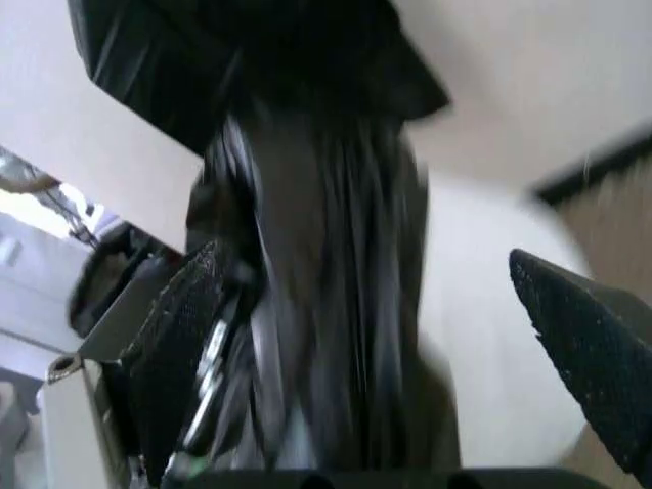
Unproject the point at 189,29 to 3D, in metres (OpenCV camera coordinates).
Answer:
(-0.159, -0.188, 0.382)

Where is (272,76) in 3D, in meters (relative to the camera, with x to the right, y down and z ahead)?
(-0.068, -0.160, 0.419)

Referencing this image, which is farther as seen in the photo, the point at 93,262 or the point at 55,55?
the point at 93,262

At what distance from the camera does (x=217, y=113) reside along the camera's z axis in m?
0.434

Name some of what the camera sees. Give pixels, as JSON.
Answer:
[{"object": "bag", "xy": [317, 307]}]

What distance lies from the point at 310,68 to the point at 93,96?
0.388 metres

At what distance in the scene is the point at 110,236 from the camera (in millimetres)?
1096

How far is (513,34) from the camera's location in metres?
0.400

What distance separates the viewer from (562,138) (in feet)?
1.604

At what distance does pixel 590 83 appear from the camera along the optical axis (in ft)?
1.405

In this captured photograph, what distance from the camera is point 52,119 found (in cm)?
58.5

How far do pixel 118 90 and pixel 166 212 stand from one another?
1.233 feet

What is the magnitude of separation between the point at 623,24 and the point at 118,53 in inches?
22.85

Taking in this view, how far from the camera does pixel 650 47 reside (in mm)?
393

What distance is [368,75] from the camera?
1.315 feet

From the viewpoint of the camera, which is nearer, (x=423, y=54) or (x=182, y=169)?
(x=423, y=54)

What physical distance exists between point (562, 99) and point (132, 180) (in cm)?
75.9
